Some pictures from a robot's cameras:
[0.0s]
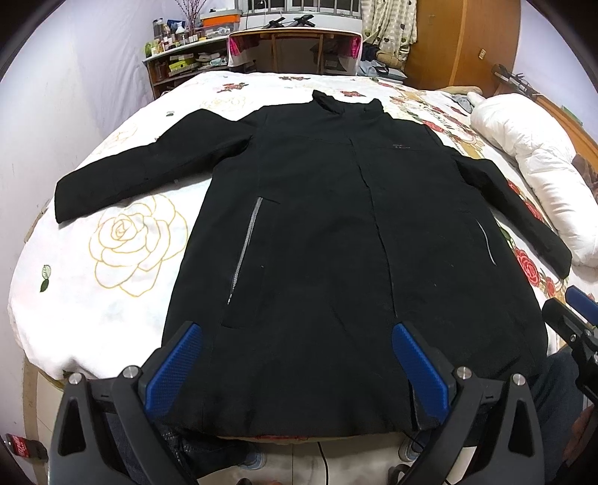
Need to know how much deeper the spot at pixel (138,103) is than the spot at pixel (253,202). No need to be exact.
840 mm
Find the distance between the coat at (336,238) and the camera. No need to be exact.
246 mm
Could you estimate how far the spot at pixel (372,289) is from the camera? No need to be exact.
212 mm
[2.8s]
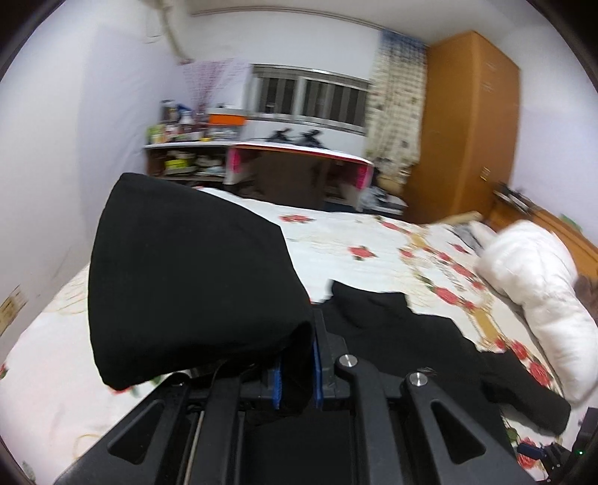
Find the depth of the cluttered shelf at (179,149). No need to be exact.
1423 mm
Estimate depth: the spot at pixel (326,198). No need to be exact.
1621 mm
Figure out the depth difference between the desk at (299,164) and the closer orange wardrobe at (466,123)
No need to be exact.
745 mm
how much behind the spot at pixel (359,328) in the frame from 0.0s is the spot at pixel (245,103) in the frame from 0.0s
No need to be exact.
411 mm
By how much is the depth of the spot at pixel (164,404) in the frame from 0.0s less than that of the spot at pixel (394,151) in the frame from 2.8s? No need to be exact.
1600 mm
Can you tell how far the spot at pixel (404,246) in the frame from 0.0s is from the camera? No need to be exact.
241 mm
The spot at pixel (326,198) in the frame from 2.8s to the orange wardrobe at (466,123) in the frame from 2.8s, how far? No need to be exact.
1172 mm
